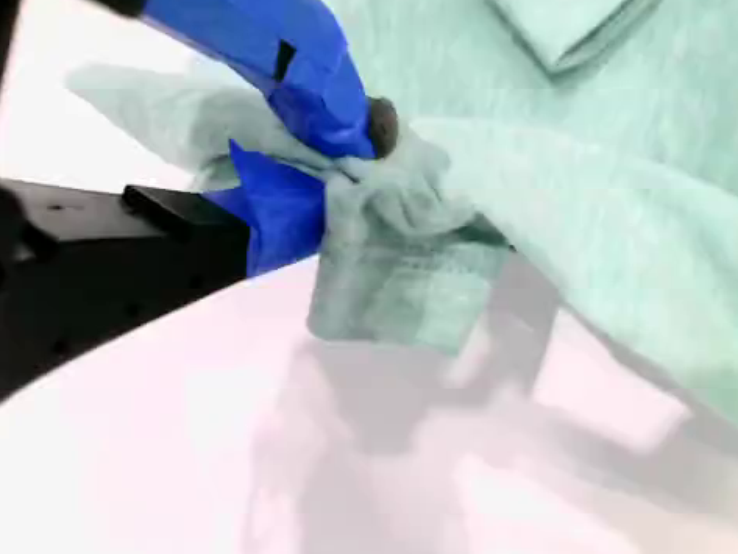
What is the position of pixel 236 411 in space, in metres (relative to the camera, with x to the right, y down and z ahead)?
(-0.034, 0.035, 0.163)

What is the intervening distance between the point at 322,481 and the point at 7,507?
134 millimetres

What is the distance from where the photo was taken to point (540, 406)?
0.402 ft

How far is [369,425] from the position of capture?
0.466 feet

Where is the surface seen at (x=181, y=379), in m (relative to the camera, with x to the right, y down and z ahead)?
(-0.052, 0.029, 0.174)

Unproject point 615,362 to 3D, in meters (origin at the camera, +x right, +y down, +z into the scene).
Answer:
(0.047, 0.016, 0.116)

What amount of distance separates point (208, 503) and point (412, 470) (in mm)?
65

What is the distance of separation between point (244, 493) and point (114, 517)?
53 mm

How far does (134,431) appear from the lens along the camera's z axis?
0.185 meters

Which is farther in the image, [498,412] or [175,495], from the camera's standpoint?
[175,495]

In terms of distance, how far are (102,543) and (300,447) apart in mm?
84

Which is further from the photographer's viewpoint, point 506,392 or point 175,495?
point 175,495

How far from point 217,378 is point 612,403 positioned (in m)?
0.101

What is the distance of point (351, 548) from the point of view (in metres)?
0.146

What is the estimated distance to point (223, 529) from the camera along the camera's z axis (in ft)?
0.549

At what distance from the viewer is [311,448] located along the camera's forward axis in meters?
0.151

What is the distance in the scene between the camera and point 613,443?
11.5 cm

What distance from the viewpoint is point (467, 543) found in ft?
0.430

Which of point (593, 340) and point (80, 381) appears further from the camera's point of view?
point (80, 381)

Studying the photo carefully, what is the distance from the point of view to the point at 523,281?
0.408ft

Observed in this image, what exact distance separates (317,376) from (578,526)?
6.5 centimetres
